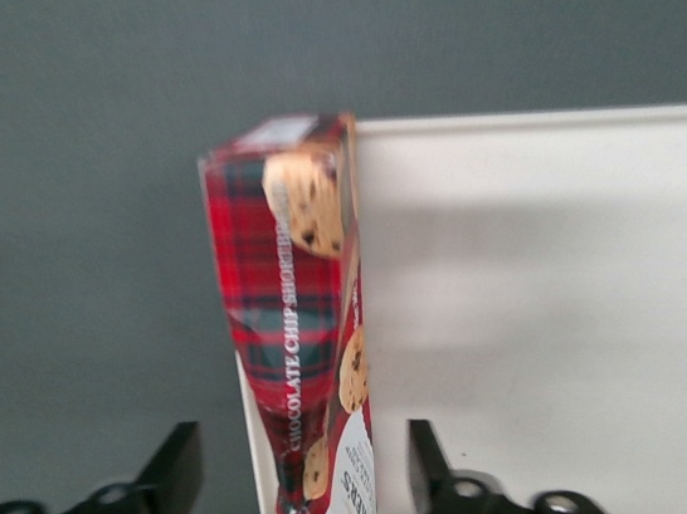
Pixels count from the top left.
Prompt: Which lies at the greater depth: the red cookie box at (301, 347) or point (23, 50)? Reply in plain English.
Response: Looks like point (23, 50).

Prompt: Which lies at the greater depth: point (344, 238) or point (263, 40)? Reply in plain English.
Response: Looks like point (263, 40).

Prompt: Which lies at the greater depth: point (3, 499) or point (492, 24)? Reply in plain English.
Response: Looks like point (3, 499).

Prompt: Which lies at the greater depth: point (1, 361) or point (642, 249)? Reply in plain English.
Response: Looks like point (1, 361).

